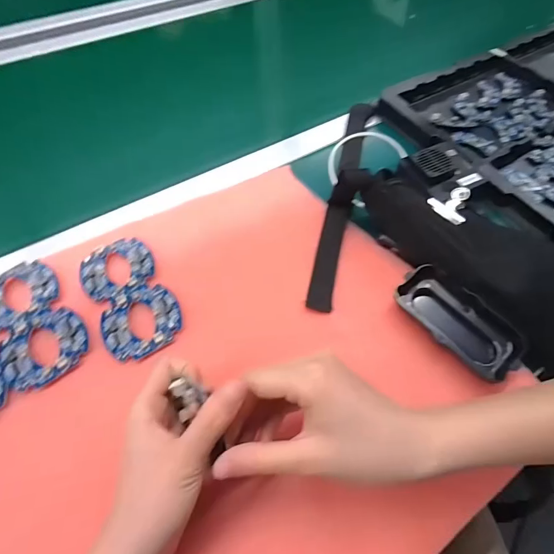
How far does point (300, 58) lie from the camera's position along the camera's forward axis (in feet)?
3.294

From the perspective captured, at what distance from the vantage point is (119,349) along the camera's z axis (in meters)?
0.346

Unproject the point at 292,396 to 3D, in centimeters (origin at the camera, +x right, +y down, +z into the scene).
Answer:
(1.0, 7.0, 23.5)

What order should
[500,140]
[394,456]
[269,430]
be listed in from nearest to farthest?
[394,456] < [269,430] < [500,140]

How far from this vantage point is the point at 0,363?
1.124 ft

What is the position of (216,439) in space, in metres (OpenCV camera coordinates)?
(-0.033, 0.092, 0.234)

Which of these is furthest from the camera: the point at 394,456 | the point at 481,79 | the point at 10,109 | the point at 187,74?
the point at 187,74

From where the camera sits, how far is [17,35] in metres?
0.754

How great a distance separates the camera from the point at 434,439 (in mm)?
243

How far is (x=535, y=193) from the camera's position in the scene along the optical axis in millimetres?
434

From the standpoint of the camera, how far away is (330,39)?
978 millimetres

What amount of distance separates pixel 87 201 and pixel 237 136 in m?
0.450

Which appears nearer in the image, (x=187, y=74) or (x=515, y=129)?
(x=515, y=129)

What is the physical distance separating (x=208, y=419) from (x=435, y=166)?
34.7 centimetres

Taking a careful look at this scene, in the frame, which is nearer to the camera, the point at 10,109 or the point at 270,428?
the point at 270,428

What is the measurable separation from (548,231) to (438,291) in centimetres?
15.8

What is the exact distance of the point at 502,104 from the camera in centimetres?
54.4

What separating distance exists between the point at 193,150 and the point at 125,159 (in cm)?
17.8

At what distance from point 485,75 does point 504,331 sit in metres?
0.467

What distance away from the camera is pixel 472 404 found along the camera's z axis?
287 mm

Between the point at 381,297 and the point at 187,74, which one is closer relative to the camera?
the point at 381,297

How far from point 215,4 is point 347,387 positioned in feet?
2.783

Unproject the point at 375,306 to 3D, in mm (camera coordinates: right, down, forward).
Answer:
(95, 27, 364)
